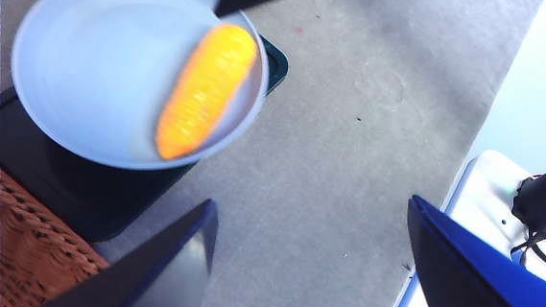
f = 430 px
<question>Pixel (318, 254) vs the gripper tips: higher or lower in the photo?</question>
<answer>Pixel (318, 254) is lower in the photo.</answer>
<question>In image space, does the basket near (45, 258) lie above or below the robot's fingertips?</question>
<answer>In the image, the basket near (45, 258) is below the robot's fingertips.</answer>
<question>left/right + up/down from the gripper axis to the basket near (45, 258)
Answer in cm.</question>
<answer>Move the gripper 18.8 centimetres to the left and 13.6 centimetres down.</answer>
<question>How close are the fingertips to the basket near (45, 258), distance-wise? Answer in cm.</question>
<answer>27.2 centimetres away.</answer>
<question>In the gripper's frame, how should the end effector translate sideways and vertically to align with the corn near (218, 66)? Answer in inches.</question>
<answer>To line the gripper up with the corn near (218, 66) in its own frame, it should move 3.6 inches to the left and 1.5 inches down.</answer>
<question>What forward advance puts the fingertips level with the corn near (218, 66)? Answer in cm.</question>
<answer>Something like 29.2 centimetres.</answer>
